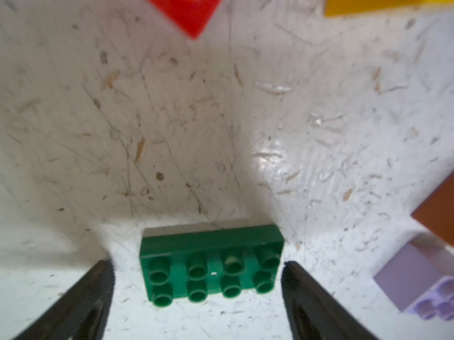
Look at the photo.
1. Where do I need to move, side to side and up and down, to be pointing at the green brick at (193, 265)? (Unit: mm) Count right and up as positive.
-2, +12
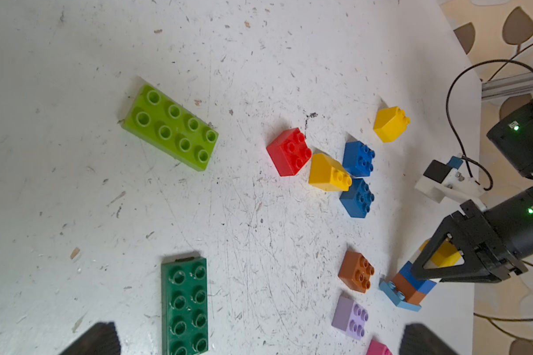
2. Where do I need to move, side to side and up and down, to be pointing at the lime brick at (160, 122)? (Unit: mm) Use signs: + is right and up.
-68, +26
